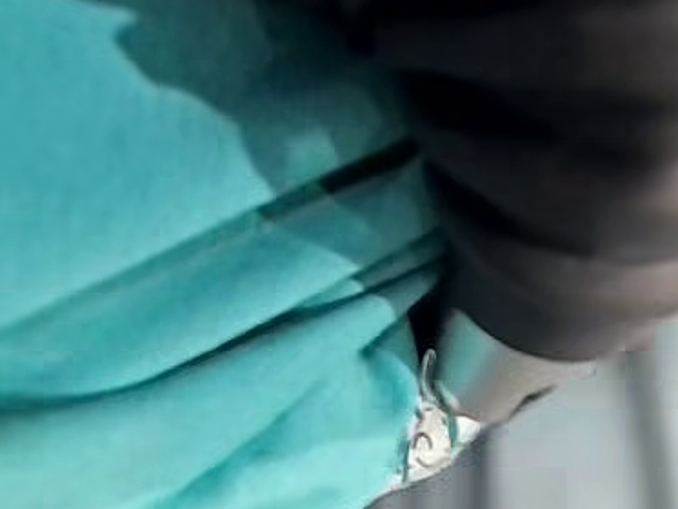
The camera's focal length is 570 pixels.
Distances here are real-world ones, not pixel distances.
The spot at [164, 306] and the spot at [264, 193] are 0.7 in apart.
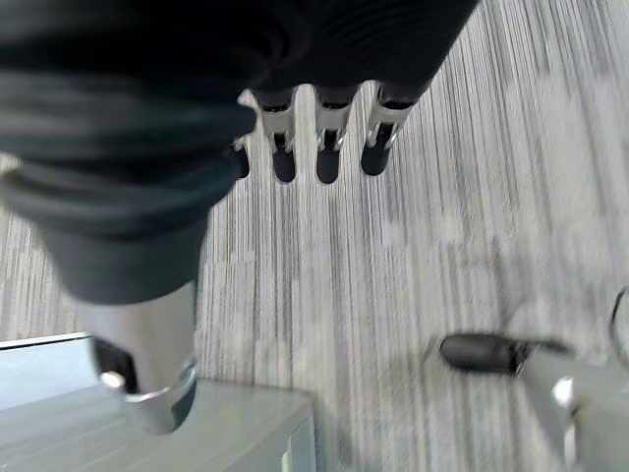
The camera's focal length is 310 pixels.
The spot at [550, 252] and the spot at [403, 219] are 9.1 in apart.
